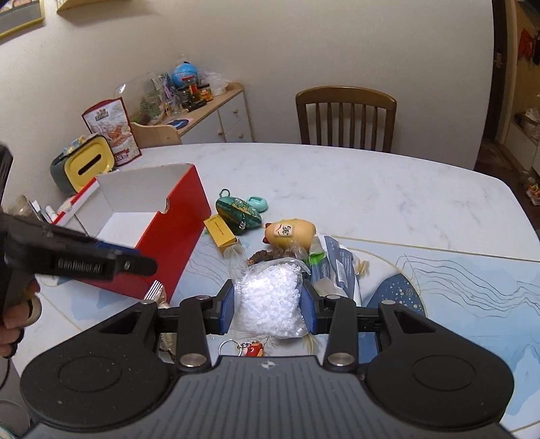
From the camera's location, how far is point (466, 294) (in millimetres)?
268

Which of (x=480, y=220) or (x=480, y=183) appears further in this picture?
(x=480, y=183)

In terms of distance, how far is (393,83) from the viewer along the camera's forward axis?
0.931 metres

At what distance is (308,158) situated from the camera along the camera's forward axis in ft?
1.882

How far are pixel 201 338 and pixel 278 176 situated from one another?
0.494m

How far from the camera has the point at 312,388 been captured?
0.046 metres

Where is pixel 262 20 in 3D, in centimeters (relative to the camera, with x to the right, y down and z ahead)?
(-2.4, -95.3, 89.5)

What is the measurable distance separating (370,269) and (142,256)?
291mm

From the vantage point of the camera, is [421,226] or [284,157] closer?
[421,226]

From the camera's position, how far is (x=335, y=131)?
3.701 ft

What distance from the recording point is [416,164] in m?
0.506

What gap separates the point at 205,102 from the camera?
1.000 metres

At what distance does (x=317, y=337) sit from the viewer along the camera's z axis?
0.906 feet

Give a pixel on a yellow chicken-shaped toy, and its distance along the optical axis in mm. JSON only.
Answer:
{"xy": [290, 231], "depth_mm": 348}

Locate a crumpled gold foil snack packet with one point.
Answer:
(156,293)

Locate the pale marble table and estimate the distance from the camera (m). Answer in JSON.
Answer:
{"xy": [371, 188], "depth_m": 0.464}

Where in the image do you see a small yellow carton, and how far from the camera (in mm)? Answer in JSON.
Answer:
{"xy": [221, 232], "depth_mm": 388}

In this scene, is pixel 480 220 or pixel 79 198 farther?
pixel 79 198

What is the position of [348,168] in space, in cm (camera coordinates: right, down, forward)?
(17.7, -12.4, 52.7)

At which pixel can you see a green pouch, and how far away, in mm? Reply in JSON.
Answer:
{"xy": [238, 210], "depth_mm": 398}

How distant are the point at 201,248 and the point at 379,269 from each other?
0.283 m

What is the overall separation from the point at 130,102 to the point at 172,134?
11.67 inches
